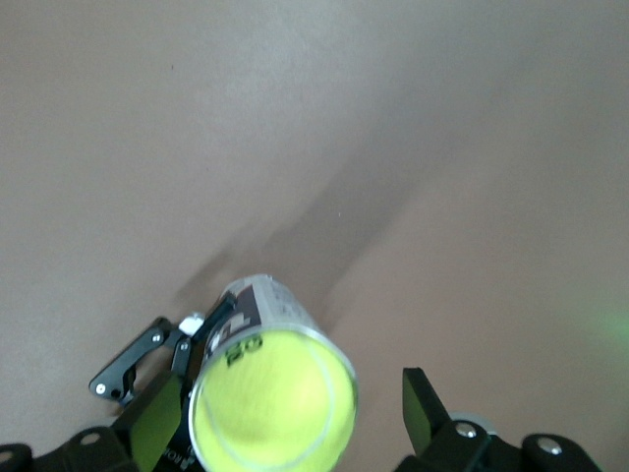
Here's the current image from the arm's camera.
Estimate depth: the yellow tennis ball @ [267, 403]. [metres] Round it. 0.17
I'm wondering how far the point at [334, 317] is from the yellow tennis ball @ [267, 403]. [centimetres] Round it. 22
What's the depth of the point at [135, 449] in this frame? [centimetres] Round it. 11
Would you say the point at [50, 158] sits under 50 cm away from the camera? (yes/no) Yes.
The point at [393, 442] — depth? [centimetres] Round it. 42
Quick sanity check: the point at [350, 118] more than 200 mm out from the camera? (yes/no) Yes.
